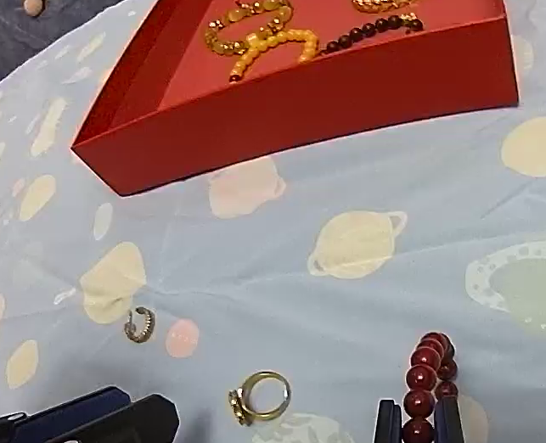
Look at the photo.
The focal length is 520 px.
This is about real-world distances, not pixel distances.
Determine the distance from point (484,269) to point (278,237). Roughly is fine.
The distance of point (484,269) from point (278,237) is about 10 cm.
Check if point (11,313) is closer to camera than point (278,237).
no
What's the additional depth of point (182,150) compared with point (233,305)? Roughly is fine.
The difference in camera distance, point (182,150) minus point (233,305), is 5 cm.
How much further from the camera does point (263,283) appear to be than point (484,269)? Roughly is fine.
The offset in depth of point (263,283) relative to point (484,269) is 5 cm.
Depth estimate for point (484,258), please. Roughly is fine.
The camera is separated from point (484,258) by 18 cm.
